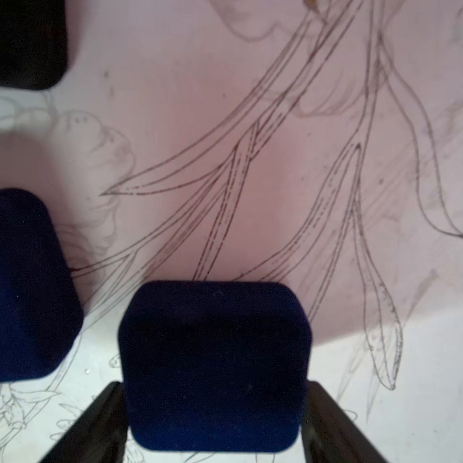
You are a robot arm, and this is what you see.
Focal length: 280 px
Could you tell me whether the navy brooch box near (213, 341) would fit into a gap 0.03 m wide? no
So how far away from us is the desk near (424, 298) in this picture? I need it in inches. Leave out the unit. 4.0
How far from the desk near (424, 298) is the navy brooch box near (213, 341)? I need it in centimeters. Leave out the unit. 8.0
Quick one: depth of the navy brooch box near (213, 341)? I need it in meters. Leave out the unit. 0.081
